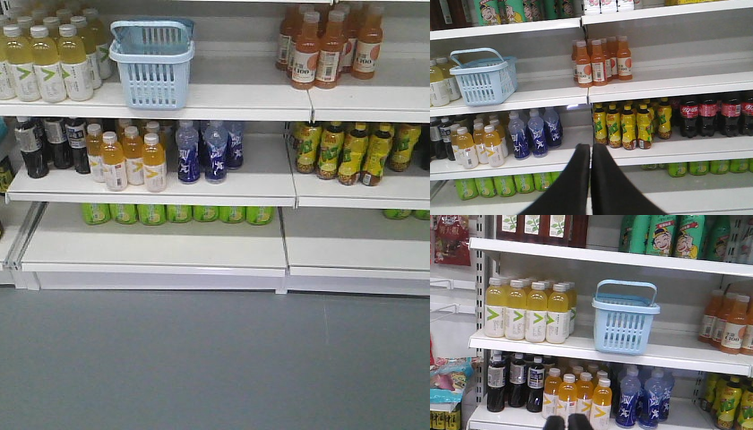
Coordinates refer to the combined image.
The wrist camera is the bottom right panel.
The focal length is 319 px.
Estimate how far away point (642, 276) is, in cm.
126.6
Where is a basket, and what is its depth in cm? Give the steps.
Position in the image: (623, 317)
Edges: (595, 315), (653, 319)
Span in pixels = sqrt((653 - 595)**2 + (319 - 315)**2) = 58 px
Physical span ~ 17.0 cm
Depth = focal length * physical span / span in pixels = 319 * 17.0 / 58 = 93.5 cm
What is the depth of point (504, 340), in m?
0.921
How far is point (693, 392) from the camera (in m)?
1.408
